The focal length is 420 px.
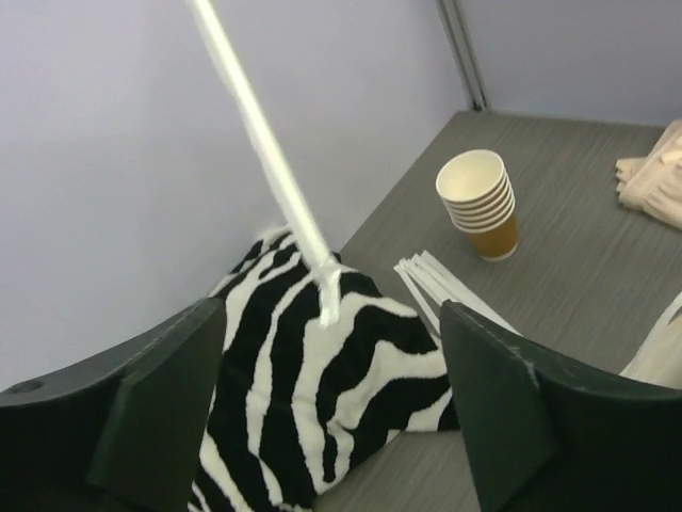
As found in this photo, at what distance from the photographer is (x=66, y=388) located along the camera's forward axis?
2.79 inches

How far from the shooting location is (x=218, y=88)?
583mm

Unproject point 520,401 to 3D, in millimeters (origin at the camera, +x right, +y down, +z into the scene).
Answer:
(37, 30, 87)

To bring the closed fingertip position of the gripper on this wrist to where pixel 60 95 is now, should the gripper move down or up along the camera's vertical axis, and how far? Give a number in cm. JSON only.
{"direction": "up", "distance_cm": 20.6}

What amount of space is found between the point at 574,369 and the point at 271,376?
0.447 m

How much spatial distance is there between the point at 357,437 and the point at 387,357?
0.333ft

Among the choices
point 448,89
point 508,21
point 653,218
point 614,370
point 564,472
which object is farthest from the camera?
point 448,89

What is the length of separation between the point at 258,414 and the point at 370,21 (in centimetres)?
63.2

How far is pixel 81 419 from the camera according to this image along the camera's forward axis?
6.6cm

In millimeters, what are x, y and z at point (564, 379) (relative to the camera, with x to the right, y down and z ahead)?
(42, 23, 78)

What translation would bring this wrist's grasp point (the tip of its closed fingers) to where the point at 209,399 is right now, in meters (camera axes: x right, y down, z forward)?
(-0.039, 0.027, -0.016)

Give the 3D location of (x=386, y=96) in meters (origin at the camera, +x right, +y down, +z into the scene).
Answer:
(0.081, -0.298, 0.769)

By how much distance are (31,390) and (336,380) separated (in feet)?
1.453

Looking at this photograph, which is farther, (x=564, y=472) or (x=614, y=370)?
(x=614, y=370)

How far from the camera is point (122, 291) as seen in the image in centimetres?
59.2

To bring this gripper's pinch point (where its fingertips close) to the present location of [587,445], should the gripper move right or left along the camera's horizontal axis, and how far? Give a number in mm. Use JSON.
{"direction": "right", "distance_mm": 41}

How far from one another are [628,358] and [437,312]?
24.2cm

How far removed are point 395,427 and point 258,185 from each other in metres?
0.413

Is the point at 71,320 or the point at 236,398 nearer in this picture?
the point at 236,398

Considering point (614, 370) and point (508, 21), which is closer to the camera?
point (614, 370)

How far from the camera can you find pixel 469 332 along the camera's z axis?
0.392 feet

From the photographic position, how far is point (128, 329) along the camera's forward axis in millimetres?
615

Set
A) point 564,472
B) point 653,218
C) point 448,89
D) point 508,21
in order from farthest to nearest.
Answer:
point 448,89 > point 508,21 > point 653,218 > point 564,472

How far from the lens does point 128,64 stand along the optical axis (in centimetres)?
50.8

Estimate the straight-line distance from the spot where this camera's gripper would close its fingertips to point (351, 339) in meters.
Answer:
0.371

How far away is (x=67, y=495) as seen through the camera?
6.7 centimetres

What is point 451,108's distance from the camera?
2.908ft
